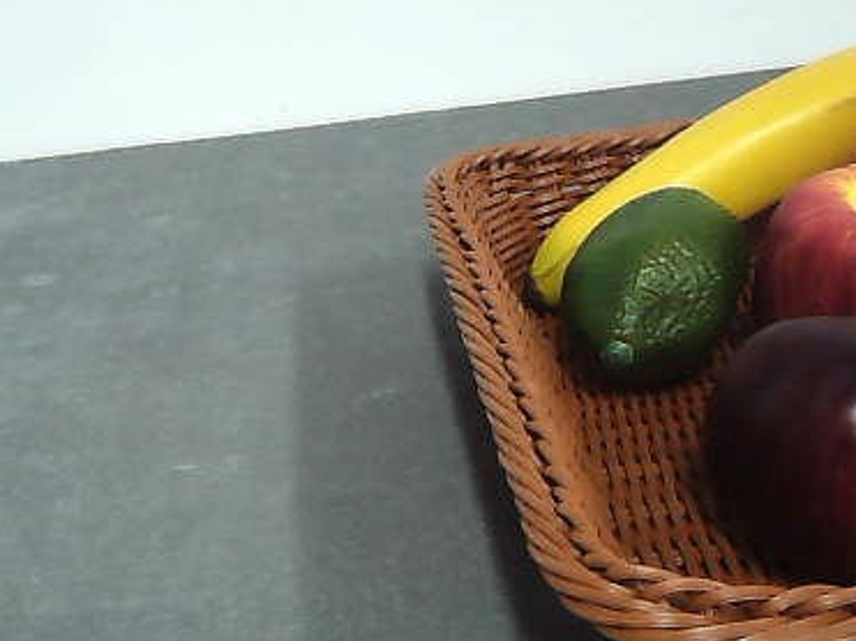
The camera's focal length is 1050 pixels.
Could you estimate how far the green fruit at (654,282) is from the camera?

33 cm

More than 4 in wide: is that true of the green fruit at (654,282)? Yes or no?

no

